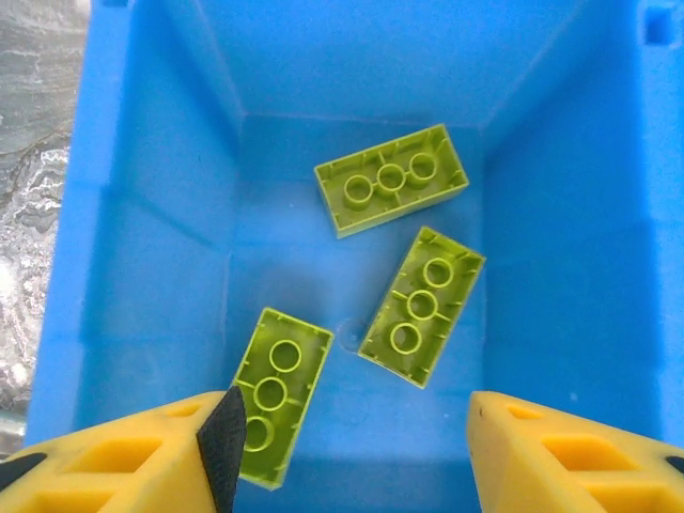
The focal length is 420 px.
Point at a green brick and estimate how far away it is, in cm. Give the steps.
Location: (374, 186)
Edges: (326, 202), (457, 156)
Apparent size = √((457 − 326)² + (202 − 156)²) = 139 px
Real size ≈ 6.3 cm
Depth = focal length × real size ÷ apparent size = 420 × 6.3 ÷ 139 = 19.0 cm
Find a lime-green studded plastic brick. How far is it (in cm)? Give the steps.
Location: (417, 317)
Edges: (390, 370), (454, 242)
Apparent size = √((454 − 390)² + (370 − 242)²) = 143 px
Real size ≈ 6.5 cm
Depth = focal length × real size ÷ apparent size = 420 × 6.5 ÷ 143 = 19.1 cm
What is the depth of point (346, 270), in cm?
20.4
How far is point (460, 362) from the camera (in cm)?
20.0
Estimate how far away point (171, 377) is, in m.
0.140
